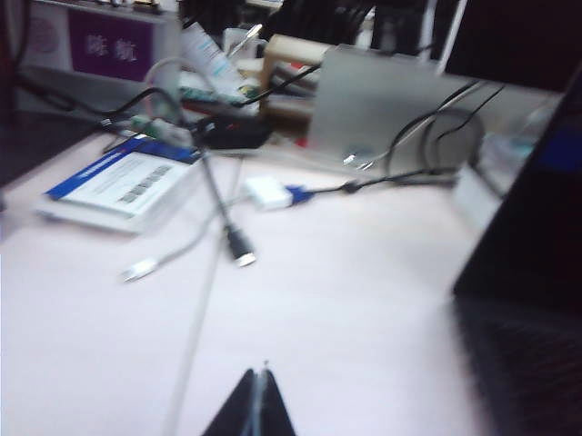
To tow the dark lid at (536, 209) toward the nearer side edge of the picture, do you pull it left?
No
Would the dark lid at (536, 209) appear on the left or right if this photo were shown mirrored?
Left
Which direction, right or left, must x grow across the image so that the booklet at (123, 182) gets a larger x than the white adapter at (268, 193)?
Left
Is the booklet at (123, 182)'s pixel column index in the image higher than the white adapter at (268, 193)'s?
No
